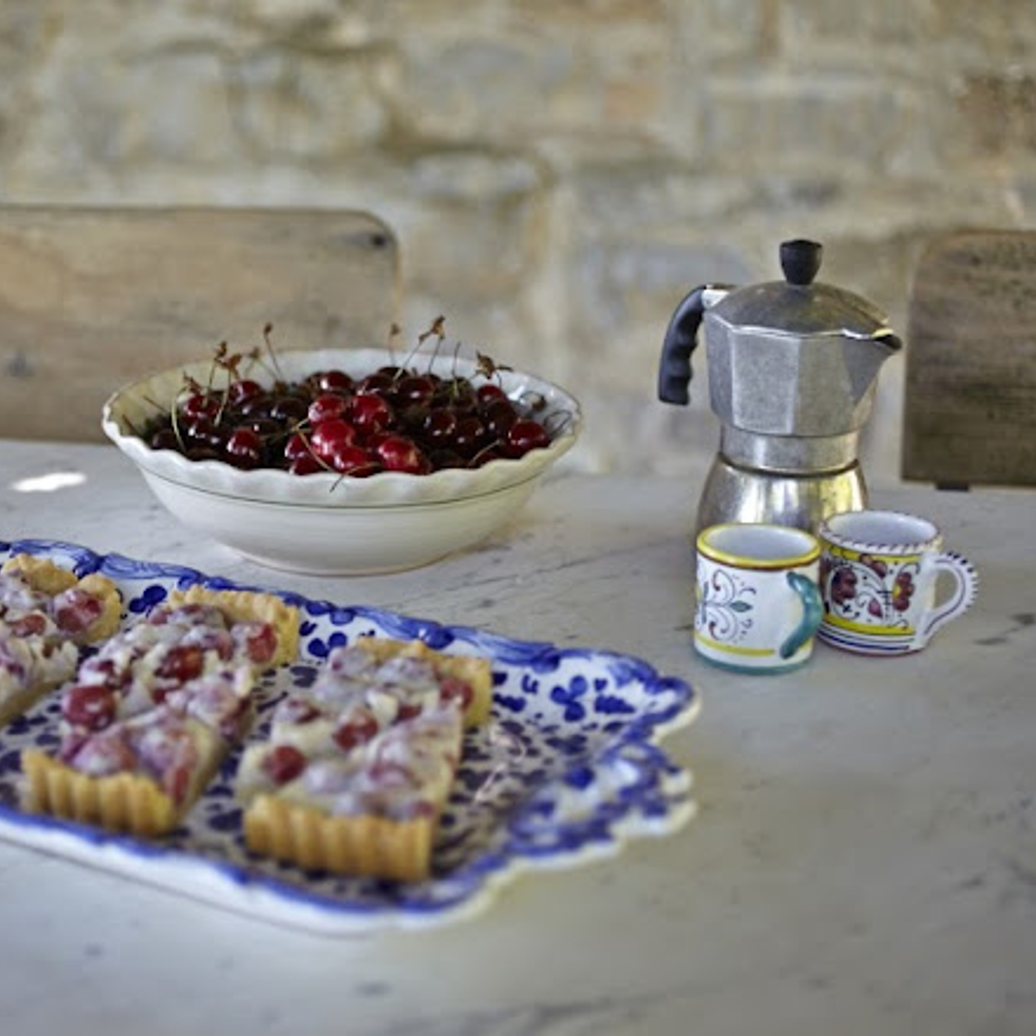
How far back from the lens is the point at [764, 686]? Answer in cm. 124.0 centimeters
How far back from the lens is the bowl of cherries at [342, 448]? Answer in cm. 131.7 centimeters
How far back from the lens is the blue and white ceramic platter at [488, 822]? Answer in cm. 109.2 centimeters
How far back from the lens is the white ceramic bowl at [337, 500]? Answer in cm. 131.0 centimeters
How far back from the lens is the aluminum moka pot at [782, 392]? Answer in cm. 130.2 centimeters
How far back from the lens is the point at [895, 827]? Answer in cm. 111.4 centimeters
